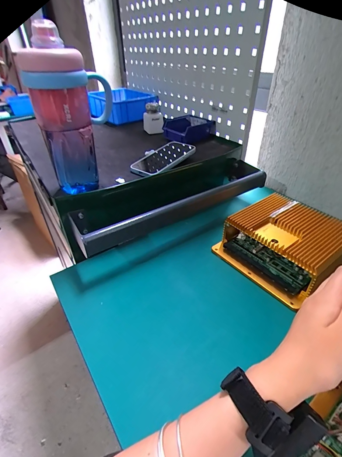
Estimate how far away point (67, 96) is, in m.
0.358
